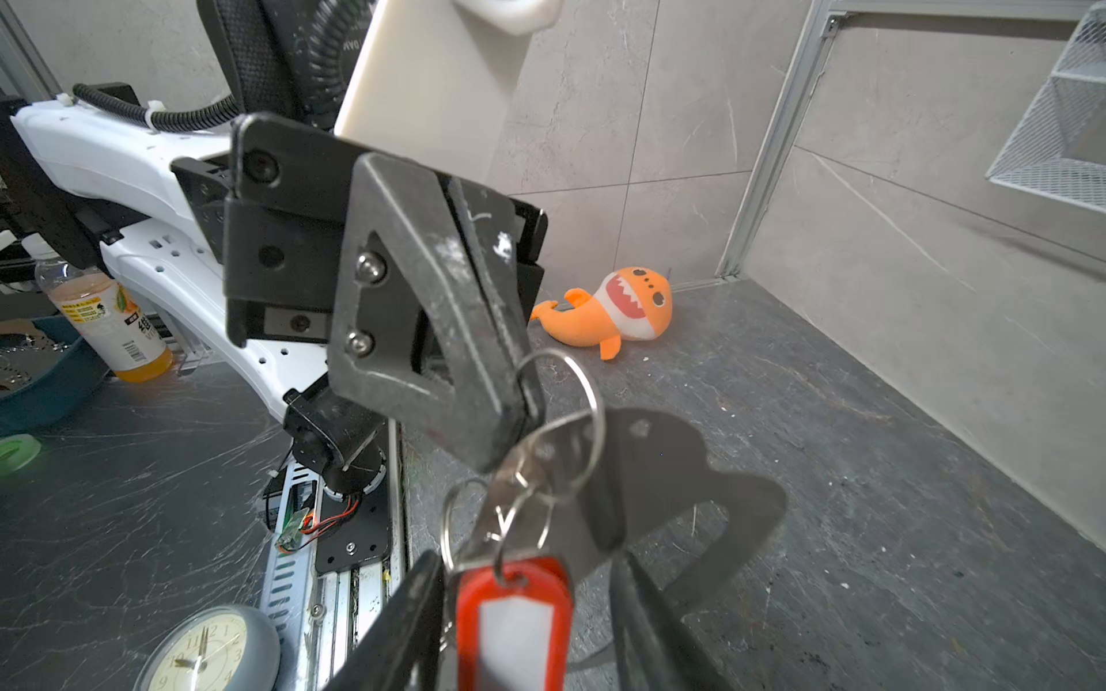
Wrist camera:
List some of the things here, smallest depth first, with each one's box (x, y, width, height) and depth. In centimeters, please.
- round white clock: [134, 606, 145, 85], 29.5 cm
- orange shark plush toy: [530, 267, 142, 93], 59.0 cm

